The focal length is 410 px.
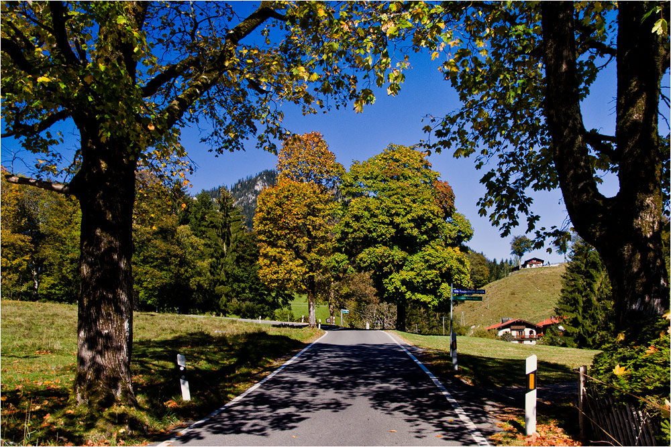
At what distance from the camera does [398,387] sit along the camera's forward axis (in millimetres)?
8914

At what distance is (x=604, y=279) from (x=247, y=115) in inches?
1702

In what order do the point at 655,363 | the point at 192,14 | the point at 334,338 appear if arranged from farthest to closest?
the point at 334,338
the point at 192,14
the point at 655,363

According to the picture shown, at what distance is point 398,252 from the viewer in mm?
26688

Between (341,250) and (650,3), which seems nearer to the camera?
(650,3)

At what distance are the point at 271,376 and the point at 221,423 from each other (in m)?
4.03

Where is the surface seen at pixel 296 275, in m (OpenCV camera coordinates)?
(-2.54, 3.40, 26.67)

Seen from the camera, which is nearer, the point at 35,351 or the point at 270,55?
the point at 270,55

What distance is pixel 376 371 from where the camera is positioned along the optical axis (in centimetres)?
1103

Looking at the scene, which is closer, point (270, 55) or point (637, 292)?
point (637, 292)

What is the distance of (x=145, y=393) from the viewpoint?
740 cm

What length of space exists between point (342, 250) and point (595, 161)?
20927 millimetres

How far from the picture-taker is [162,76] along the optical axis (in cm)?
723

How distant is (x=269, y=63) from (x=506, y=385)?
9.23 meters

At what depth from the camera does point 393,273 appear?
26531 millimetres

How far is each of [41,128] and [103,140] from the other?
162cm

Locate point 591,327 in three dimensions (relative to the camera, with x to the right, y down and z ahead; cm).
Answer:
(2618, 1064, 4147)

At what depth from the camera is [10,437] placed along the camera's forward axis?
4977mm

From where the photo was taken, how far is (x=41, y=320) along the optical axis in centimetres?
1980

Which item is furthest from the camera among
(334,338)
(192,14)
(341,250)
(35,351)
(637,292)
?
(341,250)

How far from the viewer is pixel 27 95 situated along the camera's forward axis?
5484 millimetres

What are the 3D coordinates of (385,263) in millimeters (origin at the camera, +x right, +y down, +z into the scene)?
(3350, 2653, 27172)

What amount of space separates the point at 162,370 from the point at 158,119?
6.43 meters
